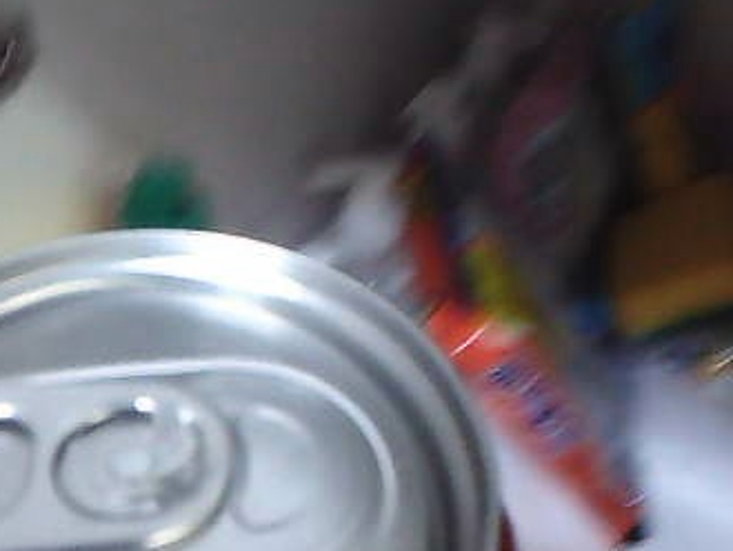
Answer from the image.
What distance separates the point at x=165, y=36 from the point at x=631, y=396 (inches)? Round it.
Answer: 12 in
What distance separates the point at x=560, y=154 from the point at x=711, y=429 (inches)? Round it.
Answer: 6 in
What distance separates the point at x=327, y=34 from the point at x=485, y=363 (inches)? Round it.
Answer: 6 in
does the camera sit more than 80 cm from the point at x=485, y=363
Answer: Nope
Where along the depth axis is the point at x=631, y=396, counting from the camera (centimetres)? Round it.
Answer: 53 cm
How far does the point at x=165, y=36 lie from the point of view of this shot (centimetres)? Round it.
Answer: 33 cm
